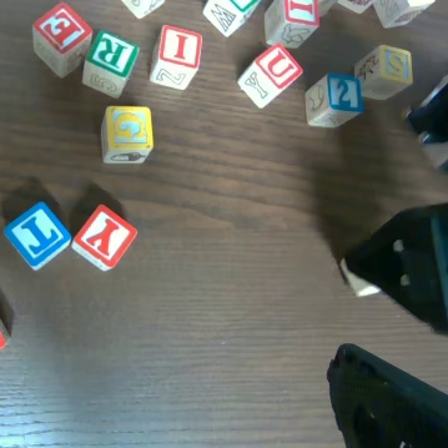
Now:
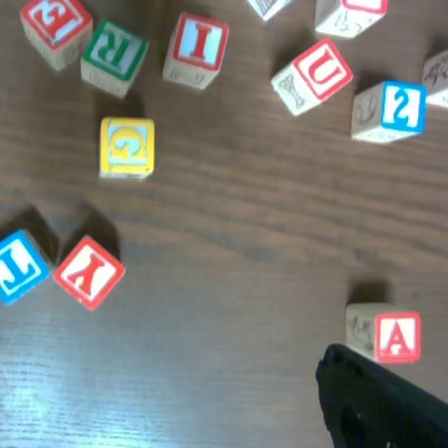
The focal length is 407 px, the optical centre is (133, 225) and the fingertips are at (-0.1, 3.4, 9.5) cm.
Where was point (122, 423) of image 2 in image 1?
[142, 388]
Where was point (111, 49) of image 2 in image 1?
[109, 52]
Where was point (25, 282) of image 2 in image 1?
[49, 246]
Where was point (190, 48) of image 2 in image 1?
[173, 51]
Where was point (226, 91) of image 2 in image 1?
[203, 90]
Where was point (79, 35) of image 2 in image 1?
[81, 44]
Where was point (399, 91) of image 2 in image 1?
[340, 81]
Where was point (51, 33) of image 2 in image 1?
[59, 41]
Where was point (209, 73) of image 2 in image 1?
[189, 70]
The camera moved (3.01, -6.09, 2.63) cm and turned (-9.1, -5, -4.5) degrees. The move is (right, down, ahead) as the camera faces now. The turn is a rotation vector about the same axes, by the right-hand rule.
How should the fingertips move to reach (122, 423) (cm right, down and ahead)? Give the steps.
In image 1: (142, 388)
Lens distortion: small
Without the rotation = (142, 388) rotated by (9.1, 5, 4.5) degrees = (167, 319)
Shift in y = 319 - 423 = -104 px
Pixels from centre = 319 - 225 = 94 px
Depth = (focal length * move down - pixels from centre * move ahead) / shift = (407 * (-6.09) - 94 * 2.63) / (-104) = (-2478.63 - 247.22) / (-104) = -2725.85 / (-104) = 26.2 cm
Right of the camera ~ -0.7 cm
Down from the camera ~ 12.9 cm
From the fingertips = (right, down, depth) - fingertips = (-0.7, 12.9, 26.2) - (-0.1, 3.4, 9.5) = (-0.6, 9.5, 16.7) cm
Between the fingers? no
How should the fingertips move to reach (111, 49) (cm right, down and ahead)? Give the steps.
In image 1: (109, 52)
Lens distortion: small
Without the rotation = (109, 52) rotated by (9.1, 5, 4.5) degrees = (162, -31)
Shift in y = -31 - 49 = -80 px
Pixels from centre = -31 - 225 = -256 px
Depth = (focal length * move down - pixels from centre * move ahead) / shift = (407 * (-6.09) - (-256) * 2.63) / (-80) = (-2478.63 - (-673.28)) / (-80) = -1805.35 / (-80) = 22.6 cm
Right of the camera = (x - centre x) * depth / focal length = (111 - 133) * 22.6 / 407 = -1.2 cm
Down from the camera = (y - centre y) * depth / focal length = (49 - 225) * 22.6 / 407 = -9.8 cm
From the fingertips = (right, down, depth) - fingertips = (-1.2, -9.8, 22.6) - (-0.1, 3.4, 9.5) = (-1.1, -13.2, 13.1) cm
Between the fingers? no
